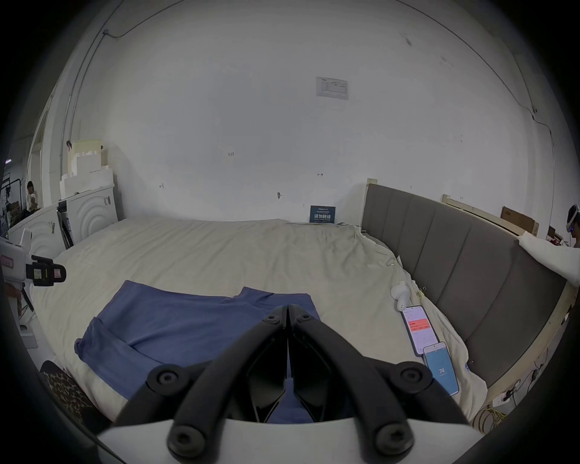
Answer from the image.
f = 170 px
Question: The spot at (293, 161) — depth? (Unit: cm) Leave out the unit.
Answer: 105.9

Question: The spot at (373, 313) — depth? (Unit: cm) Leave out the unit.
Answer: 40.3

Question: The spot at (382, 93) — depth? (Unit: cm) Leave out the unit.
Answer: 84.2

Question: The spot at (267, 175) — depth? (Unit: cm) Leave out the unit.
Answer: 109.3

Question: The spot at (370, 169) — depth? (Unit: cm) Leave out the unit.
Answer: 106.0

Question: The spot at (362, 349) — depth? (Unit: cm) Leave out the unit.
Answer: 30.6

